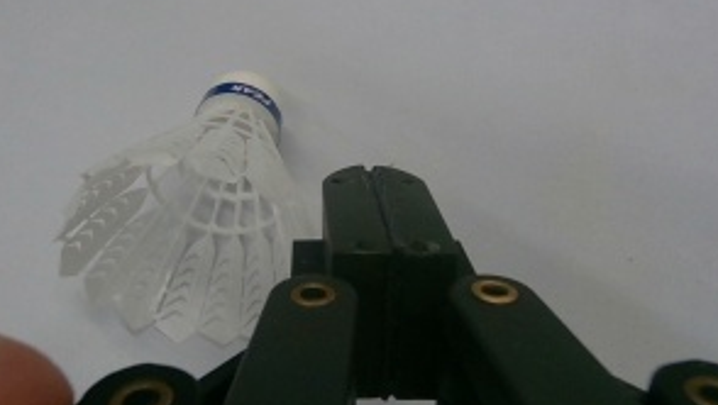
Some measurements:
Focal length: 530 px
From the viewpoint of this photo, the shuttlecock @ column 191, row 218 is 0.153 meters away.
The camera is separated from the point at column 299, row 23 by 0.211 meters.
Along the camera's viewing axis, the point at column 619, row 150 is 0.178 meters out.
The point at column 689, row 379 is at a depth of 0.062 meters.
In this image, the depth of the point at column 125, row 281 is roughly 0.149 meters.
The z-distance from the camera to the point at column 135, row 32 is 0.209 meters.
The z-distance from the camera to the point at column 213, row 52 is 0.203 meters.
